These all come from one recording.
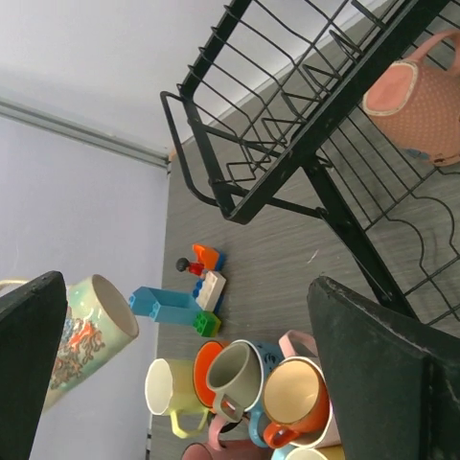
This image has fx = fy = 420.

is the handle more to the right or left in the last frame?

right

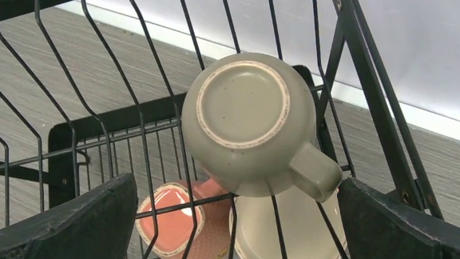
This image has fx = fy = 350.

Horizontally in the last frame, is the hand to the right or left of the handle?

left

